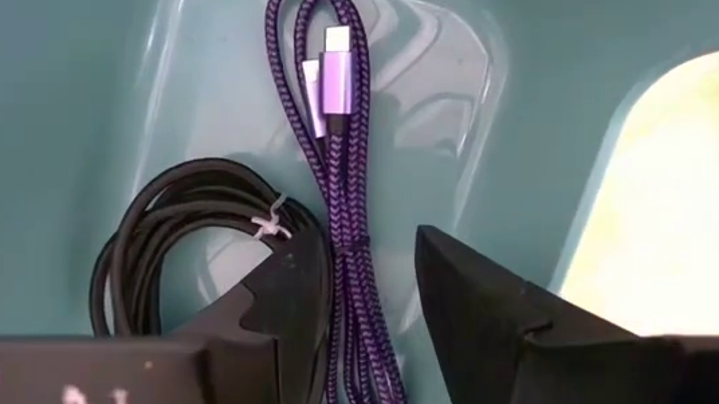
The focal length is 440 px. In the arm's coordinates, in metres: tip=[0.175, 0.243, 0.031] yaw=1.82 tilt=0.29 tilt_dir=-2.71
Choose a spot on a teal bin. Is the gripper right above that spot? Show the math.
Teal bin: at (82, 78)
Going straight down, the gripper lands at: (366, 232)
Offset right in the image ≈ -0.091 m
Offset up in the image ≈ 0.049 m
Image right, in the arm's axes = (cos(yaw), sin(yaw)) = (cos(1.82), sin(1.82)) = (-0.247, 0.969)
Image up, in the arm's axes = (-sin(yaw), cos(yaw)) = (-0.969, -0.247)
Move = offset right × image right + offset up × image up = -0.091 × (-0.247, 0.969) + 0.049 × (-0.969, -0.247) = (-0.025, -0.100) m
Target = tip + move = (0.175, 0.243) + (-0.025, -0.100) = (0.150, 0.143) m
Length of the move = √((-0.025)² + (-0.100)²) = 0.103 m
Lined up (within 0.02 m)? 0.103 ≥ 0.02, so no
